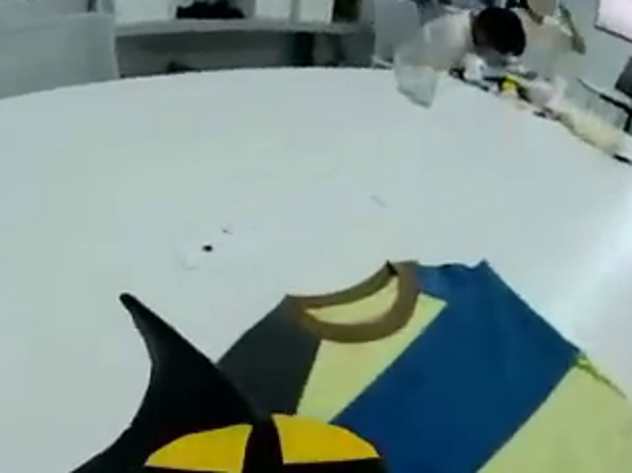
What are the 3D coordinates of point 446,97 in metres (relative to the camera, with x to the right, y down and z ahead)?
(0.361, -0.366, 1.067)

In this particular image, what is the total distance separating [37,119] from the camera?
1.937 ft

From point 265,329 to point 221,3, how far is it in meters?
2.06

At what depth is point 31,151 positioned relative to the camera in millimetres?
500

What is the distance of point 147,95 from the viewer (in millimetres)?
731

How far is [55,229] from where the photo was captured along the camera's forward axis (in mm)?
378

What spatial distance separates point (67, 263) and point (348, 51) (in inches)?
103.28

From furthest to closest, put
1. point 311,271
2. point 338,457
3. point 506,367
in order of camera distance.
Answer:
1. point 311,271
2. point 506,367
3. point 338,457

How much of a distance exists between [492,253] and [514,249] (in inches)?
1.72

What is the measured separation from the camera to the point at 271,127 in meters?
0.67

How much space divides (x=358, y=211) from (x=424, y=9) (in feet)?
10.67

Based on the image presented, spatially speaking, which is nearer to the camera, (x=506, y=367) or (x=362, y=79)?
(x=506, y=367)

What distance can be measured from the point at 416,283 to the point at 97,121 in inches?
21.27

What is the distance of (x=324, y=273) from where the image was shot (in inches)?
15.82

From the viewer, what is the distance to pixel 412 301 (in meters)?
0.39

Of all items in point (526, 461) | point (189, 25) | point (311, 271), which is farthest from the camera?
point (189, 25)

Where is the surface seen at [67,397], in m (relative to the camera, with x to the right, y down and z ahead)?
(-0.166, 0.113, 0.240)

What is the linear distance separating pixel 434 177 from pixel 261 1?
1.89m

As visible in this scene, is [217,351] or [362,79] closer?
[217,351]

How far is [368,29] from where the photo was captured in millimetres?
2337

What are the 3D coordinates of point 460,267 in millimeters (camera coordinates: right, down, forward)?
(156, 33, 438)

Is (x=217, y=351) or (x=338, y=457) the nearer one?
(x=338, y=457)

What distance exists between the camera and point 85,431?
0.738 ft
